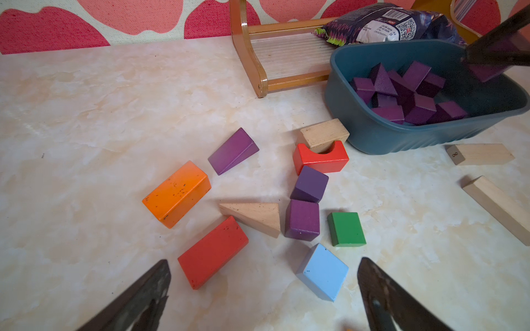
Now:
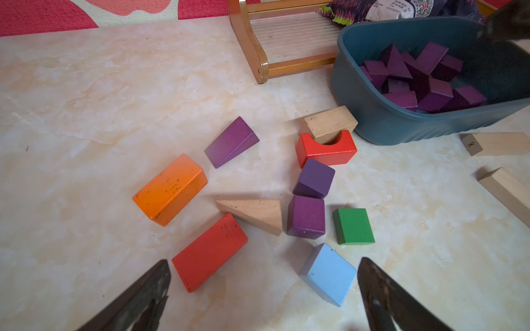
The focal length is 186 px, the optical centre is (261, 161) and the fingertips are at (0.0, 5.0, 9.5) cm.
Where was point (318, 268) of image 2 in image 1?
[313, 266]
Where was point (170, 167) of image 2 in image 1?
[177, 173]
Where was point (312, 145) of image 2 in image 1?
[308, 154]
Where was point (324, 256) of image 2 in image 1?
[319, 255]
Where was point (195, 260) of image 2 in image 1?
[199, 260]
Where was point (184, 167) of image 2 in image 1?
[190, 173]
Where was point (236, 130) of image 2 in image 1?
[238, 140]
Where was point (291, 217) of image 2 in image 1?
[288, 220]
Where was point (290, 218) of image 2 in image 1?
[287, 221]
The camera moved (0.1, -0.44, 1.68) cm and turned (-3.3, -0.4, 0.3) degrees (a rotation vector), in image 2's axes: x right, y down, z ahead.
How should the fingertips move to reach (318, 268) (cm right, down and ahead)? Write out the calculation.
Same point in image 1: (313, 266)
Lens distortion: small
Without the rotation = (313, 266) rotated by (3.3, 0.4, -0.3) degrees = (313, 252)
Disparity in y = 252 - 268 = -16 px
Pixels from centre = 252 - 161 = 91 px
Depth = (focal length * move down - pixels from centre * move ahead) / disparity = (186 * (-0.44) - 91 * 1.68) / (-16) = (-81.84 - 152.88) / (-16) = -234.72 / (-16) = 14.7 cm
Right of the camera: about 4.5 cm
Down from the camera: about 8.0 cm
From the fingertips = (right, down, depth) - fingertips = (4.5, 8.0, 14.7) - (0.0, 5.0, 9.5) = (4.5, 3.0, 5.2) cm
Between the fingers? no
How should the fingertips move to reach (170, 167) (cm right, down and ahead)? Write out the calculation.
Same point in image 1: (177, 173)
Lens distortion: small
Without the rotation = (177, 173) rotated by (3.3, 0.4, -0.3) degrees = (179, 163)
Disparity in x = 179 - 170 = 9 px, too small to triangulate
Depth by eye: about 17.9 cm
Right of the camera = (x - centre x) * depth / focal length = (170 - 261) * 17.9 / 186 = -8.8 cm
Down from the camera = (y - centre y) * depth / focal length = (167 - 161) * 17.9 / 186 = 0.6 cm
From the fingertips = (right, down, depth) - fingertips = (-8.8, 0.6, 17.9) - (0.0, 5.0, 9.5) = (-8.8, -4.4, 8.4) cm
Between the fingers? no
